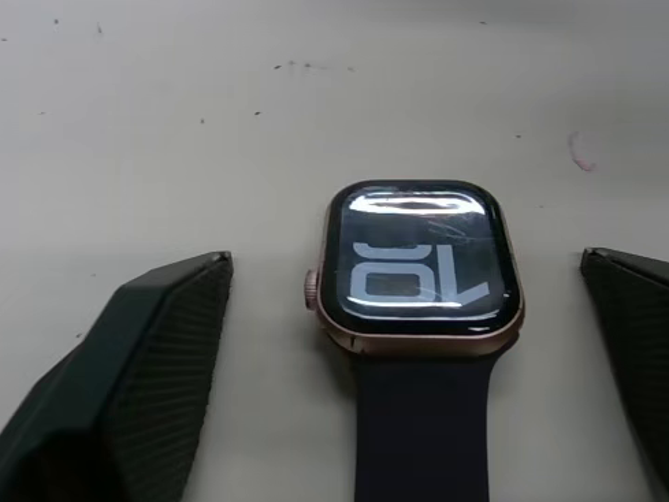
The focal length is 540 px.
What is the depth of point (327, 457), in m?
0.09
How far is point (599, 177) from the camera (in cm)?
12.0
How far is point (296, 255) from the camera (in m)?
0.11
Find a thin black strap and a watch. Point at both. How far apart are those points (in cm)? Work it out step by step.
Thin black strap: pixel (422, 409), depth ≈ 8.4 cm
Watch: pixel (413, 287), depth ≈ 8.8 cm
Gap across the image ≈ 1.9 cm
Depth gap = 8.8 - 8.4 = 0.4 cm
Total distance = √(gap across the image² + depth gap²) = √(1.9² + 0.4²) = 1.9 cm
